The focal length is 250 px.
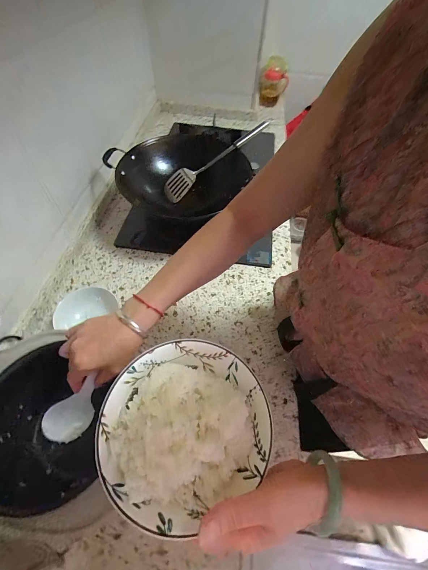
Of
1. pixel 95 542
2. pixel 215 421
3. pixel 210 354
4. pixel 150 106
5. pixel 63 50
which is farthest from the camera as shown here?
pixel 150 106

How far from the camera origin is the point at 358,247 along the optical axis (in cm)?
22.8

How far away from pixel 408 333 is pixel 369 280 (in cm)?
5.4

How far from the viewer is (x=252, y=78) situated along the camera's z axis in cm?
111.5

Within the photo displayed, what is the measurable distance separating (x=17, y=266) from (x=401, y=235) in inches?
30.69

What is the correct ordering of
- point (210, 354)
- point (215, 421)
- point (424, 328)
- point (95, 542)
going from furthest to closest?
point (95, 542)
point (210, 354)
point (215, 421)
point (424, 328)

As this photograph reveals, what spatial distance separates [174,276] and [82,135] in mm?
1054

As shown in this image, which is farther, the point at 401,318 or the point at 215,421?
the point at 215,421

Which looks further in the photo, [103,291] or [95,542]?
[103,291]

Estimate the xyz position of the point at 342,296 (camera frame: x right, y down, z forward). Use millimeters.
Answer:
(131, 11, 259)

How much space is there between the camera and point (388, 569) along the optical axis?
1.278 feet

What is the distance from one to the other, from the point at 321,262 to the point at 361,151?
0.11 meters

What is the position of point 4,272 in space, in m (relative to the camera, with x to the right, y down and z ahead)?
(-0.521, -0.031, 0.633)

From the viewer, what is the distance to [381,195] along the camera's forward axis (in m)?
0.22

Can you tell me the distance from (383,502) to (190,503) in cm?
17.9

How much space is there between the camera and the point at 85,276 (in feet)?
2.17

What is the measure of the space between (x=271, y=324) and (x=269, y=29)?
1150 millimetres

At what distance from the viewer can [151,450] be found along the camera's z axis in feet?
0.76

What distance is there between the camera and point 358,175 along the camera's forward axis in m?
0.23

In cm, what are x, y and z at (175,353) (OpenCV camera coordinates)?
(-4.7, 8.2, 30.7)

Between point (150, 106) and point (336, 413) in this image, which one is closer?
point (336, 413)

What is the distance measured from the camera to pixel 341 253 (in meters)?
0.25

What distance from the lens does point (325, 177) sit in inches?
11.02
